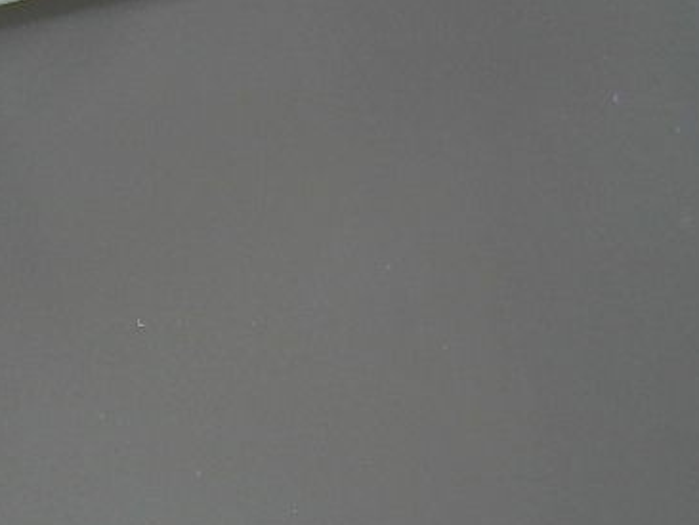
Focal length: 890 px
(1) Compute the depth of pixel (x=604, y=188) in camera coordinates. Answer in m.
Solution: 0.348 m
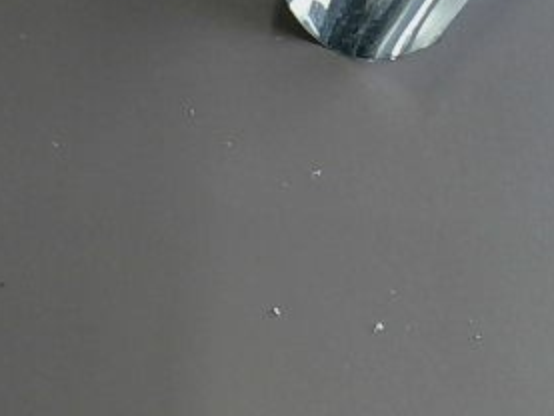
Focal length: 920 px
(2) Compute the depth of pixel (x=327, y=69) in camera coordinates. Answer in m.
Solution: 0.364 m
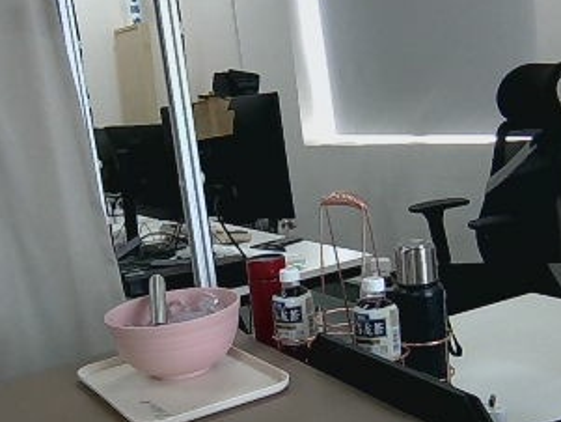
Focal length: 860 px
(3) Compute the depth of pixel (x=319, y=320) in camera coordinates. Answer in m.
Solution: 1.320 m
